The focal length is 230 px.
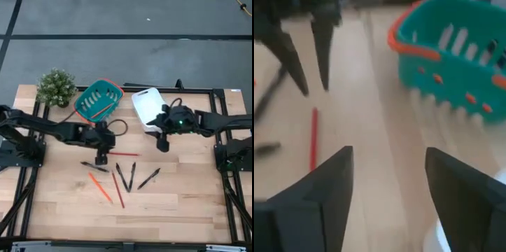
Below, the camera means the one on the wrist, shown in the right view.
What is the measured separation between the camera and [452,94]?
340 millimetres

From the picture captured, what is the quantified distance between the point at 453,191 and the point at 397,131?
0.251 m

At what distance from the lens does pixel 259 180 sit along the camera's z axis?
0.881ft

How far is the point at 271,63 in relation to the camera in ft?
1.281

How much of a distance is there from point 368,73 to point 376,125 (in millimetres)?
114

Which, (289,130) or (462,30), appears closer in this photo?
(289,130)

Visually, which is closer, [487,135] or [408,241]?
[408,241]

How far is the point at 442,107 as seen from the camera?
37.0cm

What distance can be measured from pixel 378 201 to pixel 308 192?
0.222 metres

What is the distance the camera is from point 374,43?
0.452 m

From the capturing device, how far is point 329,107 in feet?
1.135

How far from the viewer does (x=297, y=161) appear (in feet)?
0.948

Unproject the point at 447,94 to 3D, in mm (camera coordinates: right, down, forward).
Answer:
(100, -46, 346)

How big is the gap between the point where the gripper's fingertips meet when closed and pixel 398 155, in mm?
203

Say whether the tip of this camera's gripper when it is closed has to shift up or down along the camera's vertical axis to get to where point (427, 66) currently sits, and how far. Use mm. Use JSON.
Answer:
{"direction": "up", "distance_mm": 101}

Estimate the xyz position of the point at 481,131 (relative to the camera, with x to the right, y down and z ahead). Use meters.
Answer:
(0.152, 0.009, 0.348)

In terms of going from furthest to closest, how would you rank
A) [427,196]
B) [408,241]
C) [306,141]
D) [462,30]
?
[462,30], [306,141], [427,196], [408,241]

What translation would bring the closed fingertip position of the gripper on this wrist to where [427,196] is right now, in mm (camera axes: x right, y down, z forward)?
(53, 67, 172)

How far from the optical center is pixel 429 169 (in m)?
0.103

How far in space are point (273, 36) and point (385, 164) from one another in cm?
19.6

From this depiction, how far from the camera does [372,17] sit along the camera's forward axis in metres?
0.509

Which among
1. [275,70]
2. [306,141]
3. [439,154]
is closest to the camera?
[439,154]

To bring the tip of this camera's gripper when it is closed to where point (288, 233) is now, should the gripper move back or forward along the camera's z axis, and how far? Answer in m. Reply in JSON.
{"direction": "back", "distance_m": 0.070}

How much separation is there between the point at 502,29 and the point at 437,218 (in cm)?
31.2

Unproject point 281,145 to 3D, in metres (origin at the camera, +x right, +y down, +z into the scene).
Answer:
(-0.133, 0.026, 0.300)

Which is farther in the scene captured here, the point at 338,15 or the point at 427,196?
the point at 427,196
